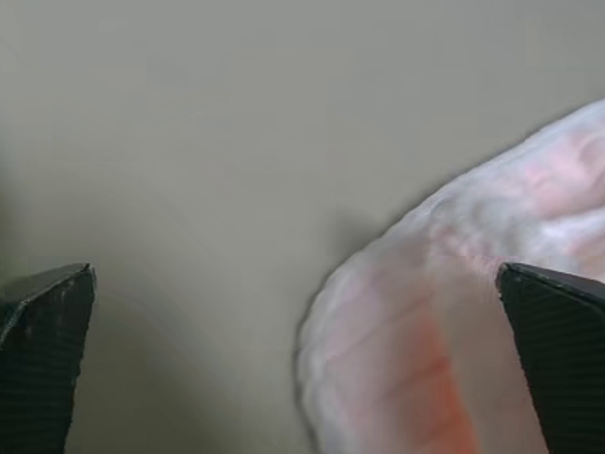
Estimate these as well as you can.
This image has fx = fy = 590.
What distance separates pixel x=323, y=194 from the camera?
17 centimeters.
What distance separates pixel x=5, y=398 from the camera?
6 centimeters.
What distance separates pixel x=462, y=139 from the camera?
21 centimeters.
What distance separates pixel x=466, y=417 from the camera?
14 centimeters.
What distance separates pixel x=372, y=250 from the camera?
16 centimeters.
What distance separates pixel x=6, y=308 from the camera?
7 centimeters.
